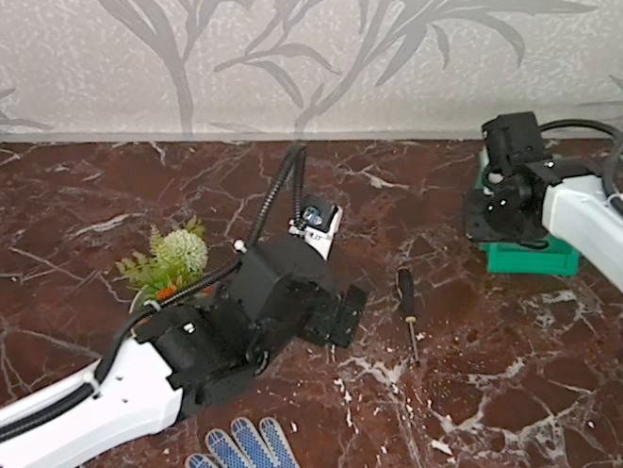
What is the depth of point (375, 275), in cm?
106.3
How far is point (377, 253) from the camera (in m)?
1.081
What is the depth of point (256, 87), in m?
1.201
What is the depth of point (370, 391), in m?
0.937
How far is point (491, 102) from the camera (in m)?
1.238
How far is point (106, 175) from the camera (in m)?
1.192
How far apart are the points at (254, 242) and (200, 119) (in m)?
0.711
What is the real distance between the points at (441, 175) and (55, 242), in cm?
65.2
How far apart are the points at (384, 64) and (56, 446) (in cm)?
86.9
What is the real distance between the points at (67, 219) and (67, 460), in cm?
69.3
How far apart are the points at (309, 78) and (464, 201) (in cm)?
39.5
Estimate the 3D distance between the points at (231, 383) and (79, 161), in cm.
74.7
